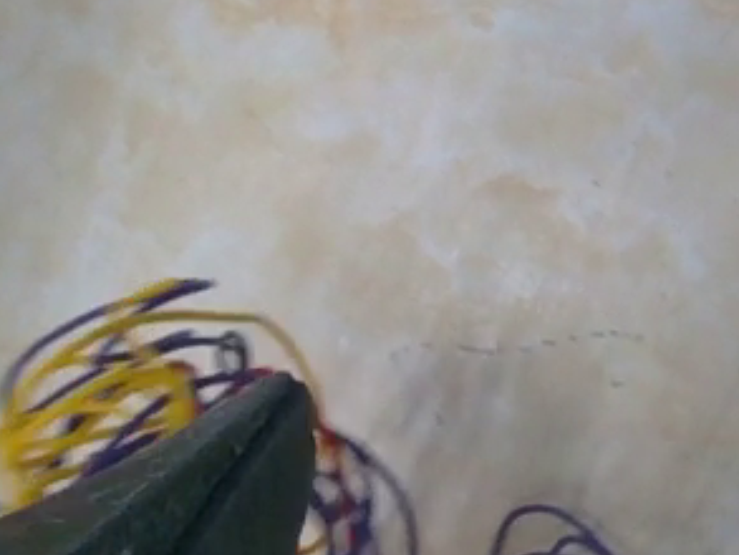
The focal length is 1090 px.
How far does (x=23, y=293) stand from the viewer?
36.4 centimetres

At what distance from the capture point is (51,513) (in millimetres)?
104

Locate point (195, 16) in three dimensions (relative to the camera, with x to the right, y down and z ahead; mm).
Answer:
(-50, -78, 339)

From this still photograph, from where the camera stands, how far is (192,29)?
0.339 metres

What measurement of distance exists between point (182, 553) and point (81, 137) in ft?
0.888

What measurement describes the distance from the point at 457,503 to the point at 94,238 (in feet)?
0.475

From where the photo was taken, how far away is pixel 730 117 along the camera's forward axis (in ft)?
0.805

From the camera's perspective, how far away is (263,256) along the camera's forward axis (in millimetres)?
316

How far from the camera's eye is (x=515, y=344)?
0.270 meters

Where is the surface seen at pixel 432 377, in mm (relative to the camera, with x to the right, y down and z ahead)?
(17, 25, 282)

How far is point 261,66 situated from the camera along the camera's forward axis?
32.4 cm

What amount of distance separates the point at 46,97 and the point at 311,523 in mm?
165

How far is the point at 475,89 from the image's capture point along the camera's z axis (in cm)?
28.4

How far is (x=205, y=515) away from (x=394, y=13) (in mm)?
212

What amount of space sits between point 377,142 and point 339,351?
57 millimetres

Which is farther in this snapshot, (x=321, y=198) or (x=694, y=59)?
(x=321, y=198)

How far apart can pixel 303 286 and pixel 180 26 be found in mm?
93

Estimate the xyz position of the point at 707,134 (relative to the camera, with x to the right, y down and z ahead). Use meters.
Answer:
(0.080, -0.034, 0.248)

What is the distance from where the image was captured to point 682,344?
246mm
